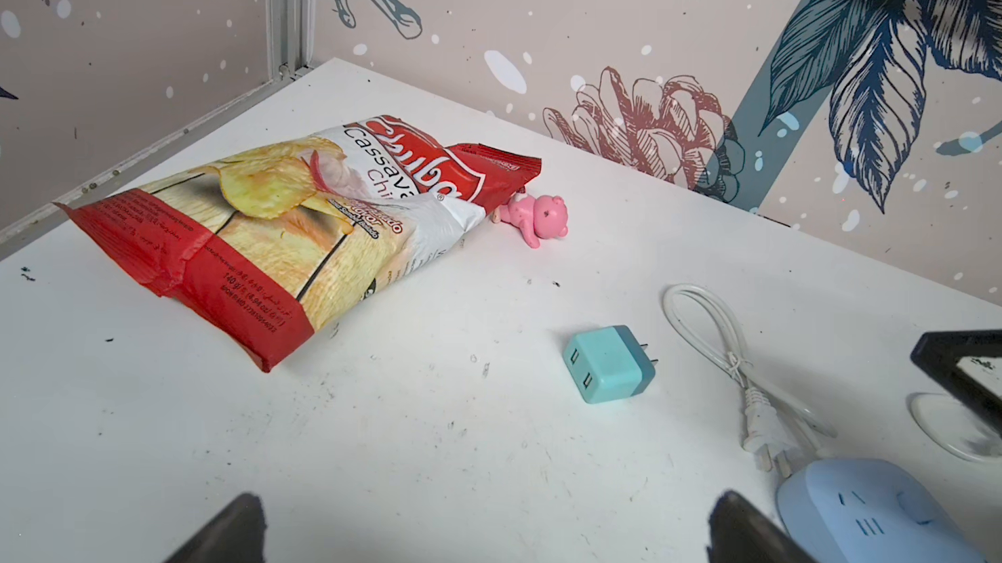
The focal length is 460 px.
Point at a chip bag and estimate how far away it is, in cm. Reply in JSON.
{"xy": [276, 234], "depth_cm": 25.6}
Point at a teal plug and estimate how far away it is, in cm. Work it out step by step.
Location: (611, 369)
Opposite edges: (574, 381), (641, 347)
Size in the image = sqrt((641 - 574)**2 + (381 - 347)**2) = 75 px
Real size ~ 5.1 cm
Depth = focal length * real size / size in the image = 460 * 5.1 / 75 = 31.3 cm
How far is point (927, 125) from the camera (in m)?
0.522
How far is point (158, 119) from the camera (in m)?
0.441
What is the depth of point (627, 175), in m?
0.563
